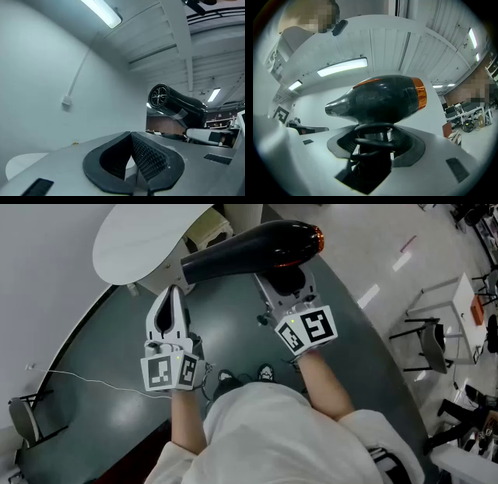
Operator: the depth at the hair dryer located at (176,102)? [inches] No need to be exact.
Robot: 5 inches
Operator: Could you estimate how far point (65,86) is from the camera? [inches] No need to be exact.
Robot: 33 inches
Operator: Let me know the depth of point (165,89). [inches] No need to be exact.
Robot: 5 inches
